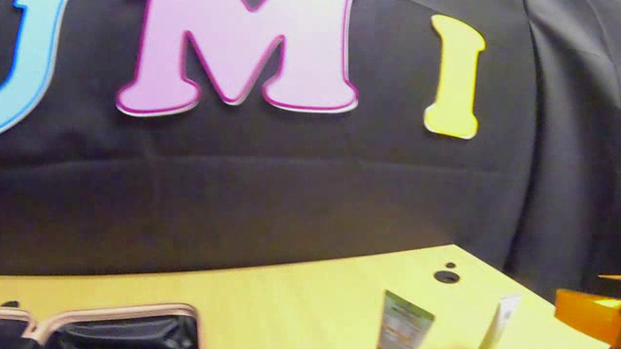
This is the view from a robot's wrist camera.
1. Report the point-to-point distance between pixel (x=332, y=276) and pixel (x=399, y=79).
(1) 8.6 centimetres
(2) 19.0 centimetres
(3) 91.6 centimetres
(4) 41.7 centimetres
4
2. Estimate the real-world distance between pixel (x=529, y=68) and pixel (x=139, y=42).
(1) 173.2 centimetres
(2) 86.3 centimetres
2
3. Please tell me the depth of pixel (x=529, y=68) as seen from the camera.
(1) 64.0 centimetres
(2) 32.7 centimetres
1
